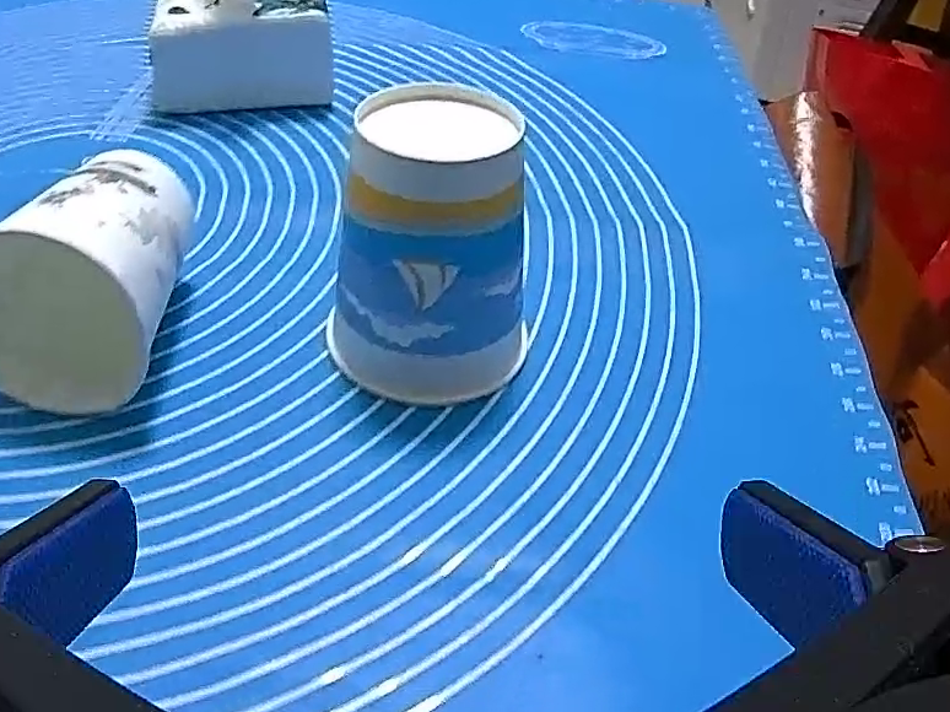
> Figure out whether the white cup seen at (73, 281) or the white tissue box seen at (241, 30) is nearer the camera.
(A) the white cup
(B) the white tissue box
A
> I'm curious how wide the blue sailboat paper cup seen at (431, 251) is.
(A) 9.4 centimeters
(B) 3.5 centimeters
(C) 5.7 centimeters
C
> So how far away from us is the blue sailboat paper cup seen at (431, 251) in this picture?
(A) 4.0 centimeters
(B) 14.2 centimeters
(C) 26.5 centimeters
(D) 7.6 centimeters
C
